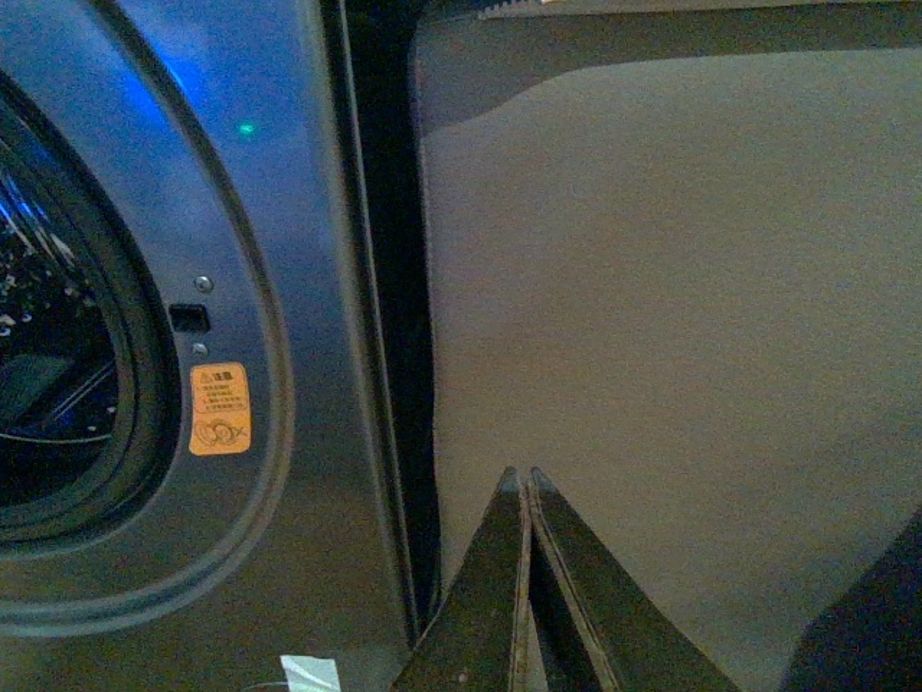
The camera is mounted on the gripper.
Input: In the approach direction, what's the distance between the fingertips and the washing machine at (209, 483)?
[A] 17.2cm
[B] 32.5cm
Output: [A]
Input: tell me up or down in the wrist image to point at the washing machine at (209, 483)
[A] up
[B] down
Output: [B]
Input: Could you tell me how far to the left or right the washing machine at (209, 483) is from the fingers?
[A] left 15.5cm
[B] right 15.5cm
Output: [A]
